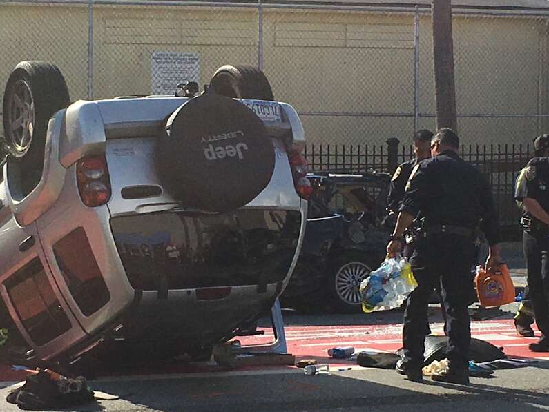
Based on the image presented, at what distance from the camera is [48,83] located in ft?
26.9

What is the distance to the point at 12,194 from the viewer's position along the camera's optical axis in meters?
8.25

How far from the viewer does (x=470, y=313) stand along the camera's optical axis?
13437mm

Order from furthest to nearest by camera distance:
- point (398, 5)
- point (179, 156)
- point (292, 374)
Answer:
point (398, 5) > point (292, 374) > point (179, 156)

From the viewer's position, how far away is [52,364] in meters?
8.41

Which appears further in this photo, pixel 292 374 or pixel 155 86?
pixel 155 86

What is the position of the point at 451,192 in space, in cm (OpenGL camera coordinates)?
(126, 9, -890)

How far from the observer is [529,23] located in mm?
27914

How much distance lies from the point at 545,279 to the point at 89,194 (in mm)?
4392

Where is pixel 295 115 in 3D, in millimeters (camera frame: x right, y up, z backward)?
(142, 619, -8553)

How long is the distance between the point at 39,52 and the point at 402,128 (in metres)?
8.14

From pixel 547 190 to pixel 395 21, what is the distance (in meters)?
17.4

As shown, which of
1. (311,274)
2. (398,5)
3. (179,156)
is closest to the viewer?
(179,156)

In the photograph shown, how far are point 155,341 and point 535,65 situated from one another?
2126 centimetres

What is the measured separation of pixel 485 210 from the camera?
9.12 m

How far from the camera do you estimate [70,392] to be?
7883mm

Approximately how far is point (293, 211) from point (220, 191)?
0.80 m

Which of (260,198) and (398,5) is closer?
(260,198)

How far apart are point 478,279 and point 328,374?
1535 mm

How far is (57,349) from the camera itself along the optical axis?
8306mm

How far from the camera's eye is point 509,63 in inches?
1100

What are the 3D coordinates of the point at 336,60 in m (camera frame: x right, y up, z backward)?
(1.35, 3.17, -27.23)

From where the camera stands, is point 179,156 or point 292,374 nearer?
point 179,156
